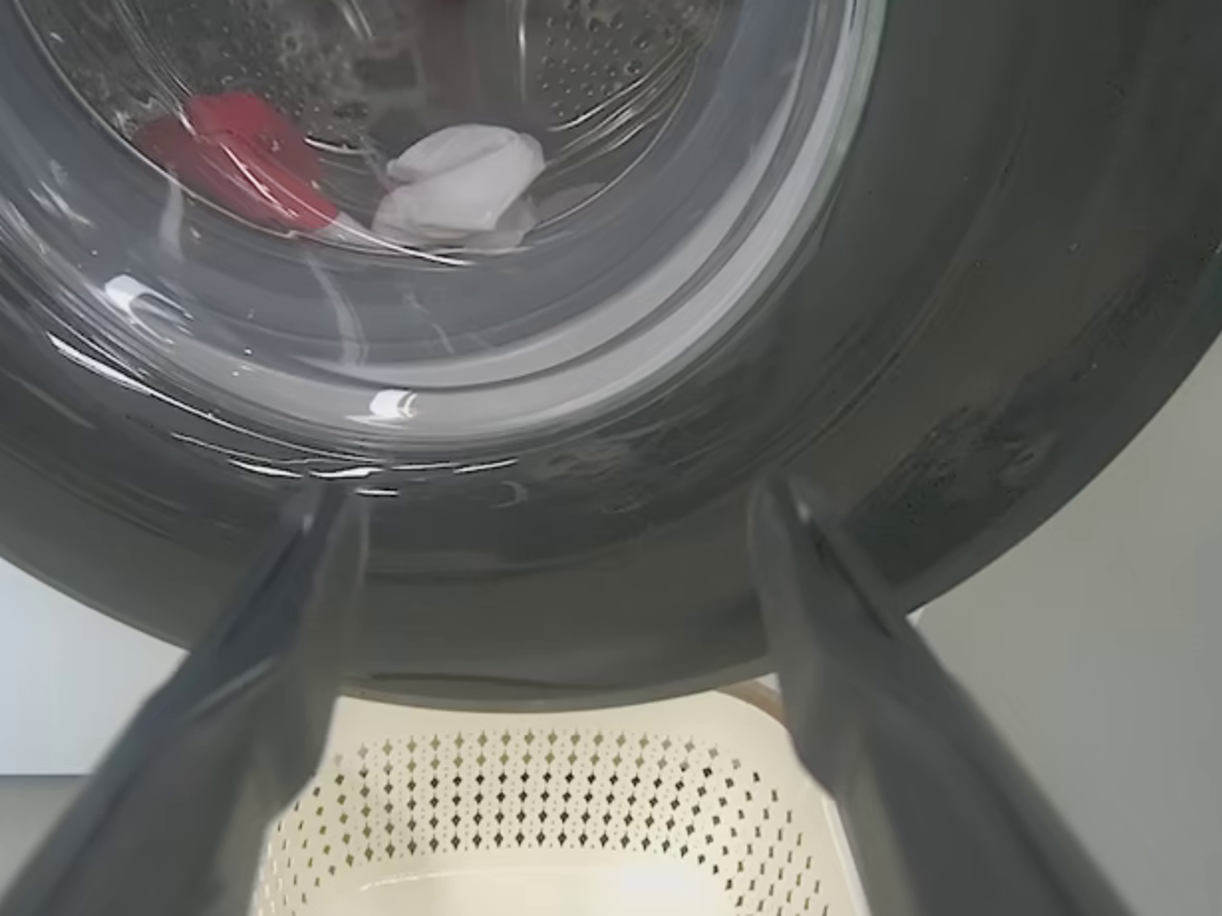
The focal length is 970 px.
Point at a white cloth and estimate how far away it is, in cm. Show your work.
Location: (465, 169)
Edges: (451, 244), (468, 126)
Size in the image = sqrt((468 - 451)^2 + (244 - 126)^2) = 119 px
Real size ≈ 5.8 cm
Depth = focal length * real size / size in the image = 970 * 5.8 / 119 = 47.3 cm
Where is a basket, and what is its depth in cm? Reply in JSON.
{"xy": [553, 905], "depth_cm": 55.9}
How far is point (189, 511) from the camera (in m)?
0.39
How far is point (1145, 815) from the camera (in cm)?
64.9
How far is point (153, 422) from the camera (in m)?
0.38
